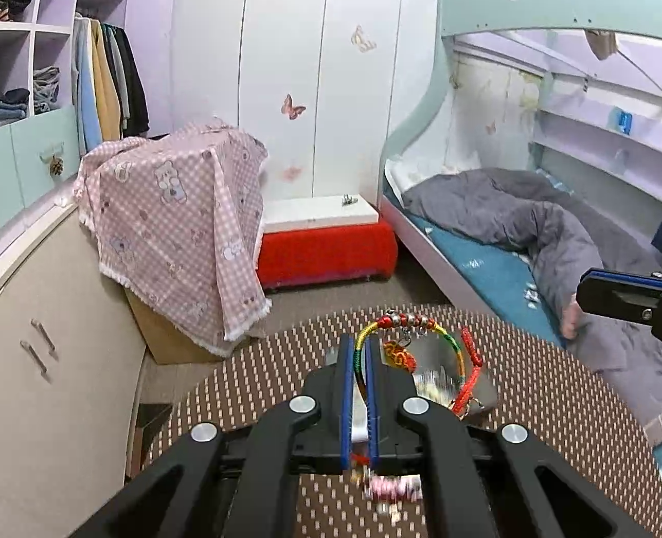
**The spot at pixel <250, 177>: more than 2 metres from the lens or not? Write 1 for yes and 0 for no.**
0

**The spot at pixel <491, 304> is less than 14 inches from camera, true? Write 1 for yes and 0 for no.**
0

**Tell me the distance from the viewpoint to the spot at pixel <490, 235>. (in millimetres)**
Around 1147 millimetres.

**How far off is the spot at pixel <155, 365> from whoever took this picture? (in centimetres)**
113.8 centimetres, roughly.

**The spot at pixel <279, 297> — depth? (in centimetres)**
The depth is 155.3 centimetres.

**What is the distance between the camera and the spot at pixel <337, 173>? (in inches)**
65.1 inches, roughly.

